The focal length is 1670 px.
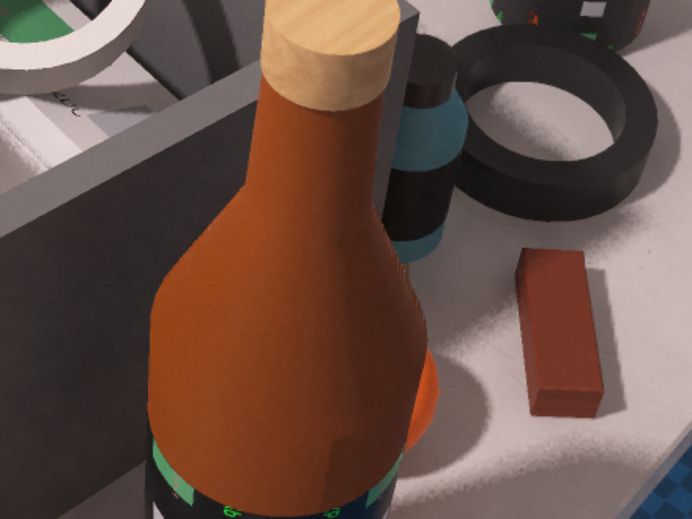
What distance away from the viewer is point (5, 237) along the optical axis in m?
0.489

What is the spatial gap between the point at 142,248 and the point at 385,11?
0.196m

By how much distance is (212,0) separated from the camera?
2.115 feet

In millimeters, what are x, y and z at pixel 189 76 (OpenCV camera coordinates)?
(-64, -75, 686)

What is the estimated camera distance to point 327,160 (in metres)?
0.386

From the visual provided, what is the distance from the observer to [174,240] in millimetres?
555

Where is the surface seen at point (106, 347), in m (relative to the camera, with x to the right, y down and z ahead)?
(-0.081, 0.030, 0.569)

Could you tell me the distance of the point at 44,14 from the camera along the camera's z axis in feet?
2.148

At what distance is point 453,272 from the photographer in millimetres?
723

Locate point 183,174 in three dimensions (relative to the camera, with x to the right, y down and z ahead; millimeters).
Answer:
(-52, -27, 533)

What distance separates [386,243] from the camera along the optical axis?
431 mm

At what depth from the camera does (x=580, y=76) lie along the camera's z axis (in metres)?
0.794

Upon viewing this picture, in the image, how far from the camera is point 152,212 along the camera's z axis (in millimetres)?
535
